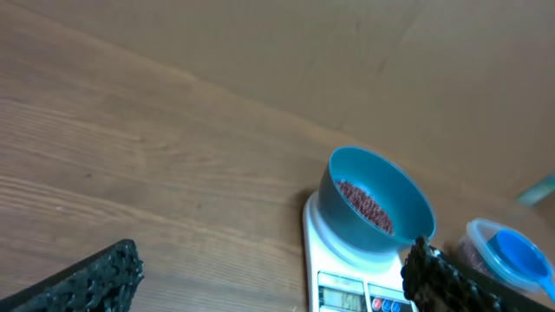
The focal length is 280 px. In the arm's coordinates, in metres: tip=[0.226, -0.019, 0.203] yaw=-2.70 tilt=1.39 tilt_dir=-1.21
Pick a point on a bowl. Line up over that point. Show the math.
Bowl: pixel (357, 165)
Going straight down, the gripper lands: below the picture
Error right in the picture ~ 0.203 m
Error up in the picture ~ 0.301 m
Picture right, in the arm's axes = (cos(yaw), sin(yaw)) = (cos(-2.70), sin(-2.70)) = (-0.904, -0.427)
Picture up, in the arm's axes = (-sin(yaw), cos(yaw)) = (0.427, -0.904)
Move = error right * picture right + error up * picture up = 0.203 * (-0.904, -0.427) + 0.301 * (0.427, -0.904) = (-0.055, -0.359) m
New position = tip + move = (0.226, -0.019) + (-0.055, -0.359) = (0.171, -0.378) m
Distance to move = sqrt((-0.055)**2 + (-0.359)**2) = 0.363 m
Lined up to begin with (within 0.02 m)? 0.363 >= 0.02, so no
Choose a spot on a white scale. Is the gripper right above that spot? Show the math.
White scale: pixel (355, 280)
Going straight down, the gripper lands: below the picture
Error right in the picture ~ 0.201 m
Error up in the picture ~ 0.134 m
Picture right, in the arm's axes = (cos(yaw), sin(yaw)) = (cos(-2.70), sin(-2.70)) = (-0.904, -0.427)
Picture up, in the arm's axes = (-sin(yaw), cos(yaw)) = (0.427, -0.904)
Move = error right * picture right + error up * picture up = 0.201 * (-0.904, -0.427) + 0.134 * (0.427, -0.904) = (-0.124, -0.207) m
New position = tip + move = (0.226, -0.019) + (-0.124, -0.207) = (0.102, -0.226) m
Distance to move = sqrt((-0.124)**2 + (-0.207)**2) = 0.241 m
Lined up (within 0.02 m)? 0.241 >= 0.02, so no
